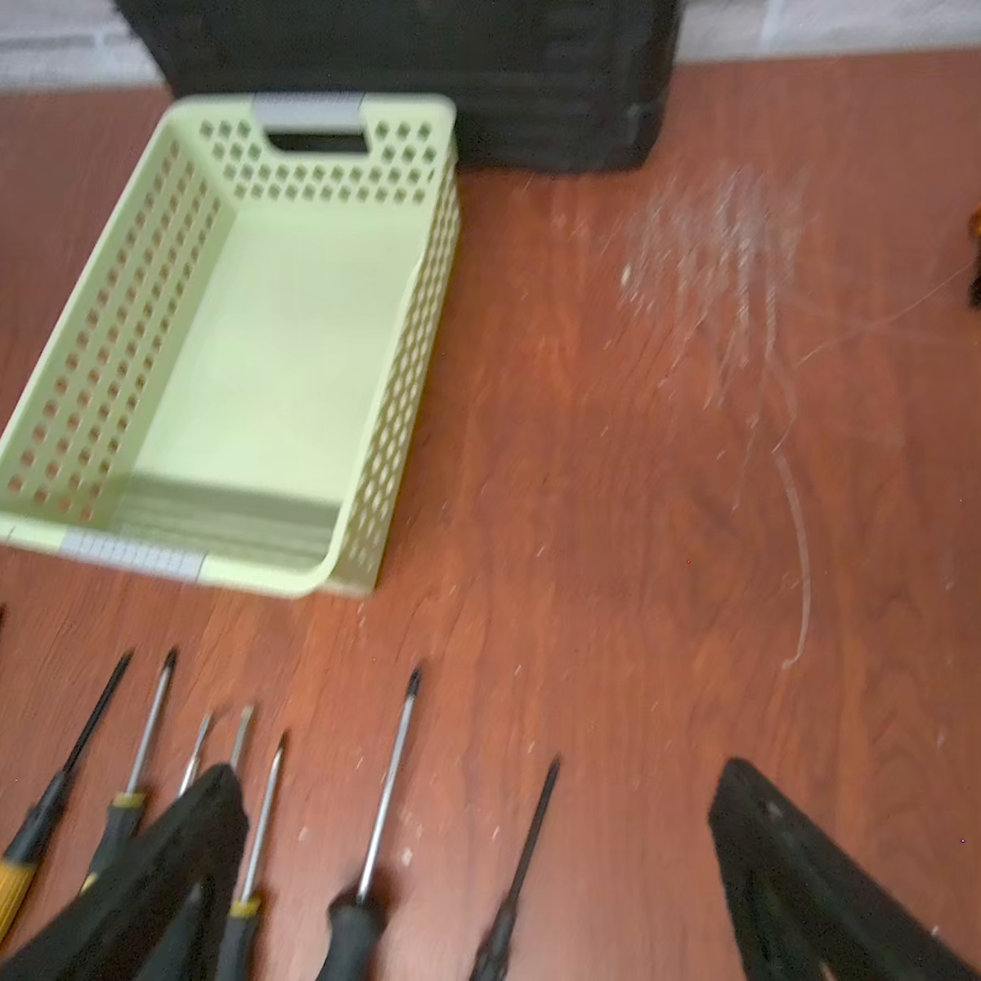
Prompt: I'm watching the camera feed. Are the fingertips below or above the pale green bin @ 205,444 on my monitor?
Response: Below.

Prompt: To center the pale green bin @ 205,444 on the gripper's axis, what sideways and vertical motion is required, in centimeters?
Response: Left: 18.5 cm, down: 6.1 cm.

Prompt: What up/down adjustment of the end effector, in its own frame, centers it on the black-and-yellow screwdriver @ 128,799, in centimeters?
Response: Down: 19.0 cm.

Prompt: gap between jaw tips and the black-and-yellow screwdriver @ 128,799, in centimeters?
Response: 29.9 cm.

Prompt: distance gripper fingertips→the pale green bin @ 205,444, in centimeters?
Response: 34.7 cm.

